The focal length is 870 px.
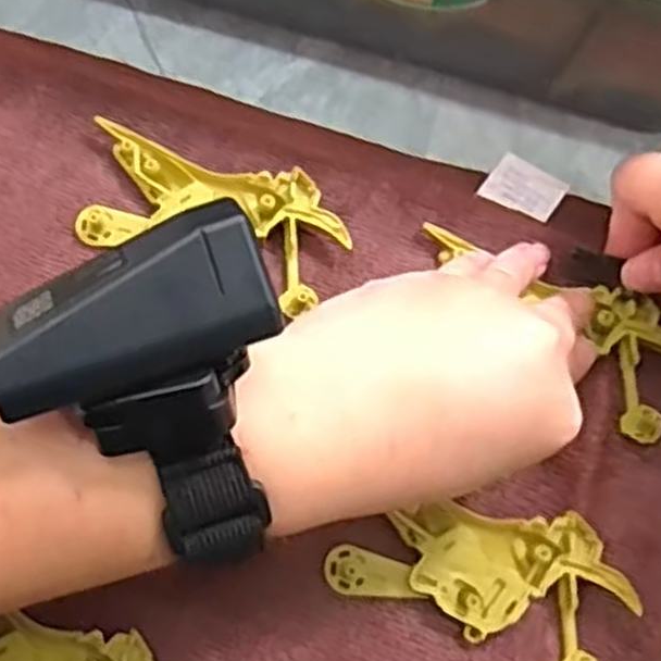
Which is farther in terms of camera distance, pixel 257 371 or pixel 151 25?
pixel 151 25

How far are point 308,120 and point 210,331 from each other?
191mm

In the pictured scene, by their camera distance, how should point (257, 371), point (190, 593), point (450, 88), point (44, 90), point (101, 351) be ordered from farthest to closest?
point (450, 88)
point (44, 90)
point (190, 593)
point (257, 371)
point (101, 351)

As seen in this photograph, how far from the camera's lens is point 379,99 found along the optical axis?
0.374 metres

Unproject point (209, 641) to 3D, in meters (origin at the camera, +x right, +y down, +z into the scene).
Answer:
(-0.043, 0.106, 0.300)

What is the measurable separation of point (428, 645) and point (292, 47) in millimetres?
243

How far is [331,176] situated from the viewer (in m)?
0.353

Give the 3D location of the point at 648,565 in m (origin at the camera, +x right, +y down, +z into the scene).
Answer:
(0.112, 0.084, 0.340)

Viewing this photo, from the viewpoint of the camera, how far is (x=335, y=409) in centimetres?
23.9

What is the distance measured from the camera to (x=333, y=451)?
0.238 meters

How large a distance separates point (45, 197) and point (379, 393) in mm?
169

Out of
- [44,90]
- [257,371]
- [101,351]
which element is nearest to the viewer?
[101,351]

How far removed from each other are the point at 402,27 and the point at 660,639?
0.247 meters

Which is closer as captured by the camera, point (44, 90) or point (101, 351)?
point (101, 351)

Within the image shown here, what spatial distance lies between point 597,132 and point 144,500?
0.867 ft

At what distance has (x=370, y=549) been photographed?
31.9cm

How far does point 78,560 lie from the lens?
221mm

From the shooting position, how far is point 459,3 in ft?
1.083

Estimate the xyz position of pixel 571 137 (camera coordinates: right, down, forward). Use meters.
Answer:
(0.100, -0.082, 0.385)

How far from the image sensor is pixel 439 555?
316 mm

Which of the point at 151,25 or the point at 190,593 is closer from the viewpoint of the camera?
the point at 190,593

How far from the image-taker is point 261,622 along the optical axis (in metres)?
0.307
